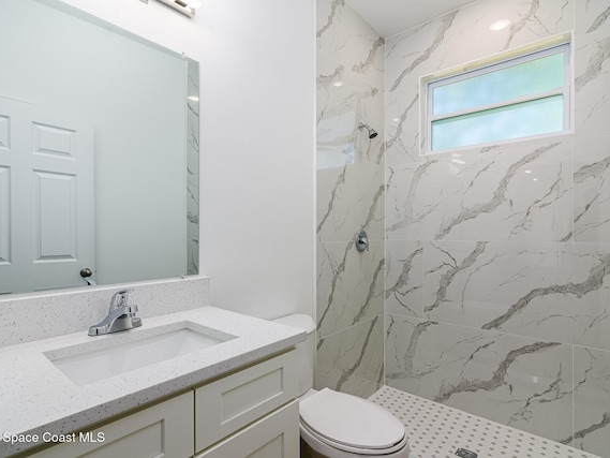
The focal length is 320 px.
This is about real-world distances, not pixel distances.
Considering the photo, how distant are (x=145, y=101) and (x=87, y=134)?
0.26 metres

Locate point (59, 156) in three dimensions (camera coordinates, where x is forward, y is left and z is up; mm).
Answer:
(1012, 776, 230)

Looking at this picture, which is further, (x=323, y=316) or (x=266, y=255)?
(x=323, y=316)

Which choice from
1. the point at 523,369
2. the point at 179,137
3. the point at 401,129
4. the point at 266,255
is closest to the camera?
the point at 179,137

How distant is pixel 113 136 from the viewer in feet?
3.75

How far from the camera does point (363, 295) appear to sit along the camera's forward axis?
2.28 m

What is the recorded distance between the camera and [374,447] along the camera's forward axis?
3.88 ft

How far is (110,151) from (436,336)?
2213 mm

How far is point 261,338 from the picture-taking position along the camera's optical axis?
0.96 metres

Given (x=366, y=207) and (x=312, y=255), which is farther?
(x=366, y=207)

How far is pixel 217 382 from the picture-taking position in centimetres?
80

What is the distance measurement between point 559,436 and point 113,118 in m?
2.73

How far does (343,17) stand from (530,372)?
8.20 feet

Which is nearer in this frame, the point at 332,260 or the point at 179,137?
the point at 179,137

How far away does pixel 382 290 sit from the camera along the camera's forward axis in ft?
8.12

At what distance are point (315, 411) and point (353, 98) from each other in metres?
1.87

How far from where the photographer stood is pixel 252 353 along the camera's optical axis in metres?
0.87

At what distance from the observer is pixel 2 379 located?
701 millimetres

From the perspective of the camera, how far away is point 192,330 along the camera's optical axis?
3.76ft

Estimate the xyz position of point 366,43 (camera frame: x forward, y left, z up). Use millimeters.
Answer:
(2307, -436, 1325)

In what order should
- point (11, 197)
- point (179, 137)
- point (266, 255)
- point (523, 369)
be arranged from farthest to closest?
point (523, 369) → point (266, 255) → point (179, 137) → point (11, 197)

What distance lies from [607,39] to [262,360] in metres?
2.33

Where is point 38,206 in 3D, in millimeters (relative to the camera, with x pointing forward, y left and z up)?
(967, 807, 68)
